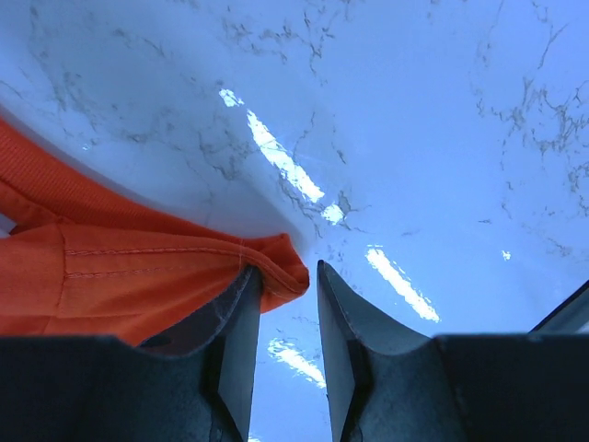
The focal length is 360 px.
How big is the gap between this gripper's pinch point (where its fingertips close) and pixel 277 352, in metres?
0.055

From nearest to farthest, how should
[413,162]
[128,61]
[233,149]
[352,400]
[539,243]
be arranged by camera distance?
[352,400], [128,61], [233,149], [413,162], [539,243]

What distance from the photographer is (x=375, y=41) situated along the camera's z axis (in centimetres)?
13.6

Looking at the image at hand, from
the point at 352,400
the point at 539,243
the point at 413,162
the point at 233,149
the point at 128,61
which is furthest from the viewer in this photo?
the point at 539,243

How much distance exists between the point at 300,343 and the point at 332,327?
0.091 metres

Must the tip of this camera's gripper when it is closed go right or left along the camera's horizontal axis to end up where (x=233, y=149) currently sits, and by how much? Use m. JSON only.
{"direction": "left", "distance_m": 0.021}

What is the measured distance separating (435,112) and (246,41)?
85mm

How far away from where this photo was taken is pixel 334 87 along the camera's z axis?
0.138 meters

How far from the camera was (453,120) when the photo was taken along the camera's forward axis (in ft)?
0.520

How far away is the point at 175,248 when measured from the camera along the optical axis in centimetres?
13.6

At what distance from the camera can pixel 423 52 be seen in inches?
5.63

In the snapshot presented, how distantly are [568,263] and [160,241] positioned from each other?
0.237m

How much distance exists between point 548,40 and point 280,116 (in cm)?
12.6

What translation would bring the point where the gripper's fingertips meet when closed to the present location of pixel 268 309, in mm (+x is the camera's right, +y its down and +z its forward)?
(-9, 19, 13)

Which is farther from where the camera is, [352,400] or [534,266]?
[534,266]

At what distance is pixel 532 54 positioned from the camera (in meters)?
0.157

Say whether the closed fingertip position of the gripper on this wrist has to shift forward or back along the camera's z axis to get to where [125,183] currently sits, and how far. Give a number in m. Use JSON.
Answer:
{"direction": "back", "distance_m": 0.019}

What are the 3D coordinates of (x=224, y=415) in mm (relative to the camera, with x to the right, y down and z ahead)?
(-14, 40, 73)

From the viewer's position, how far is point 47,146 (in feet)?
0.389

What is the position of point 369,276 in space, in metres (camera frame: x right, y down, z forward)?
(0.038, 0.027, 0.179)

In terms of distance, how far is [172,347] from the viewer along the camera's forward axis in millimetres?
68

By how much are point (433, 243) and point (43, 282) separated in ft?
0.551

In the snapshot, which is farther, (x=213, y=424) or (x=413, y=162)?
(x=413, y=162)

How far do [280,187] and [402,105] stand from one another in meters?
0.061

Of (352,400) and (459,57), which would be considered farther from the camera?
(459,57)

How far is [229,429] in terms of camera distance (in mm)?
79

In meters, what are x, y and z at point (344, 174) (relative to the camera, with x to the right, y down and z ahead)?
(0.022, -0.020, 0.153)
